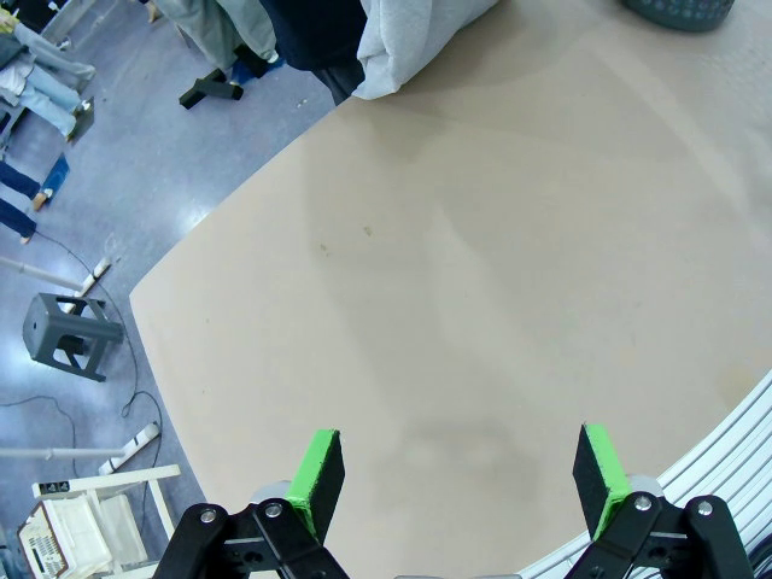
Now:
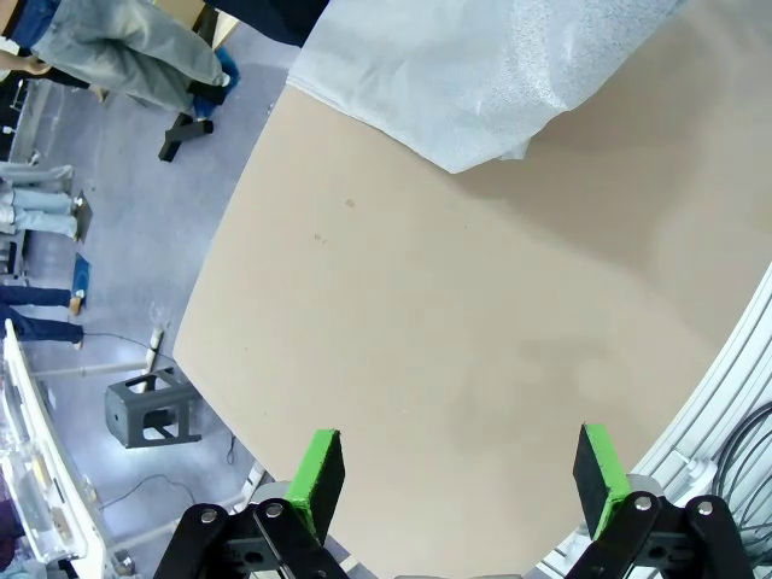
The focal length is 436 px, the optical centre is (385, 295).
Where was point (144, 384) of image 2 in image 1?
[72, 305]
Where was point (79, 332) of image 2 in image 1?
[31, 227]
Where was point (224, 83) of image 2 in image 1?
[271, 60]
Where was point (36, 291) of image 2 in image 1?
[10, 170]
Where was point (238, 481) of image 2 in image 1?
[124, 436]
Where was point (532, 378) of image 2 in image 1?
[472, 450]
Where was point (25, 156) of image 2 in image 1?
[57, 38]
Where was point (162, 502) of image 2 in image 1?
[43, 425]
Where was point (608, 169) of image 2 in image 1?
[607, 297]
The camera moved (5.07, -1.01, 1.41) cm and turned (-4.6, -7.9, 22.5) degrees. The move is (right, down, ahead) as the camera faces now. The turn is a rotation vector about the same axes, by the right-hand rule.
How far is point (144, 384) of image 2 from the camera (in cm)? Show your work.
Same point in image 1: (72, 305)
Lens distortion: too large to triangulate
Depth ≈ 200.3 cm
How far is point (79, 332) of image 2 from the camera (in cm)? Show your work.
Same point in image 1: (31, 227)
Lens distortion: too large to triangulate
Depth ≈ 257.7 cm
